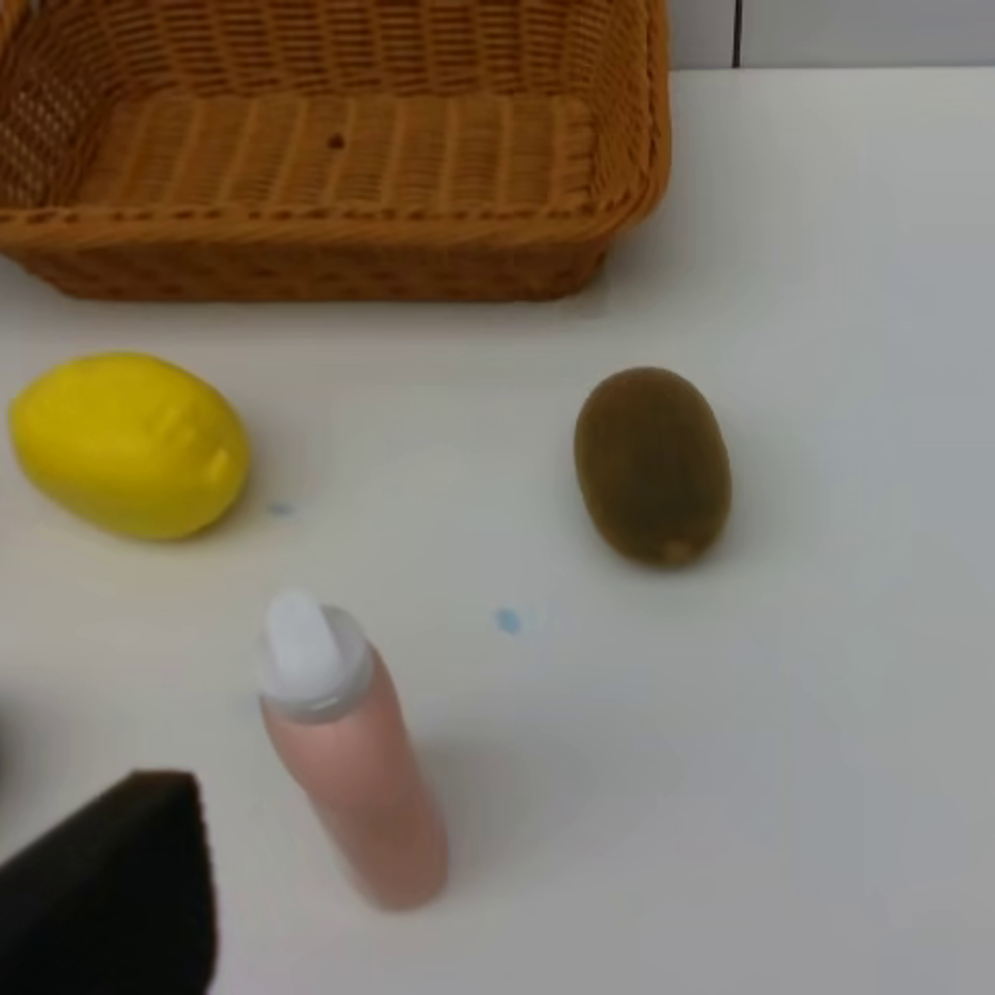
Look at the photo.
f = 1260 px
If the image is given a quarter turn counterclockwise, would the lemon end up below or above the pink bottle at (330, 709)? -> Below.
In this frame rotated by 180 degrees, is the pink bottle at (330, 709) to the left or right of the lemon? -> Left.
